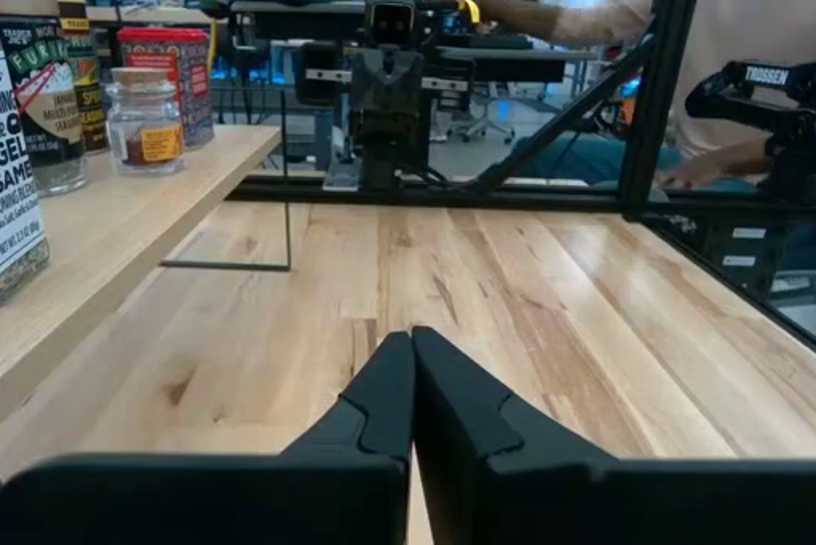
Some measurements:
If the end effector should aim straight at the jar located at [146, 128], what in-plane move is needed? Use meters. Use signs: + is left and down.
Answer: 0.142, -0.026
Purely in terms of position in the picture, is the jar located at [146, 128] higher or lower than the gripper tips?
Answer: higher
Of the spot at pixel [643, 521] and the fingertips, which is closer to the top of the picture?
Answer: the fingertips
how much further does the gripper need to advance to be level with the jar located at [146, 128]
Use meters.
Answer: 0.215
